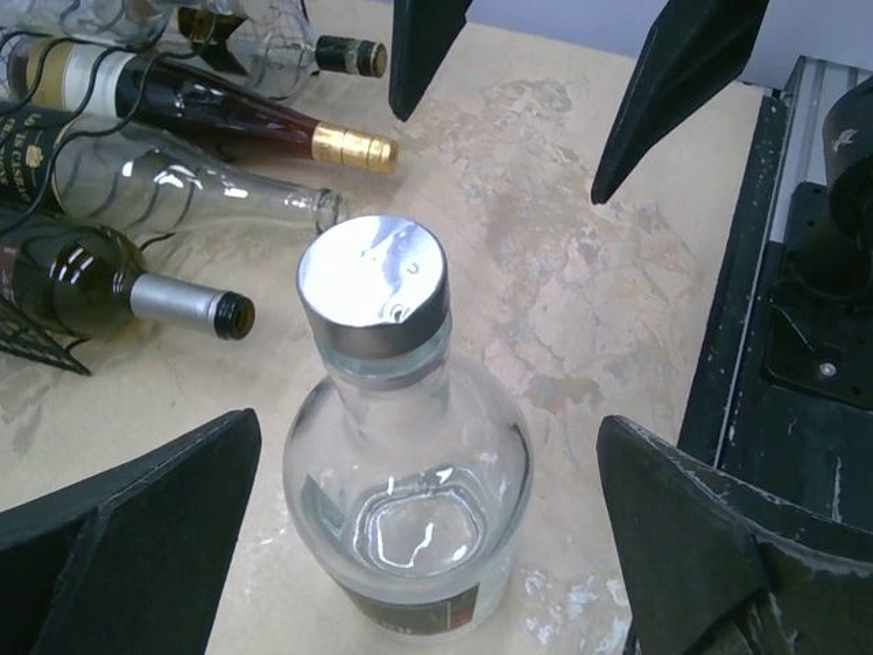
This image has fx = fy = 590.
Using clock directions with 12 straight ahead, is the wine bottle at pixel (x=128, y=180) nearer 3 o'clock or 9 o'clock for someone in front of the camera facing it?
3 o'clock
If a robot used the wine bottle at pixel (x=128, y=180)'s position as its estimate of where the silver cap at pixel (x=374, y=269) is, which way would that estimate be off in the image, left or right?
left
Using a depth slice that isolates whichever of the silver cap at pixel (x=374, y=269) and the wine bottle at pixel (x=128, y=180) is nearer, would the slice exclude the wine bottle at pixel (x=128, y=180)?
yes
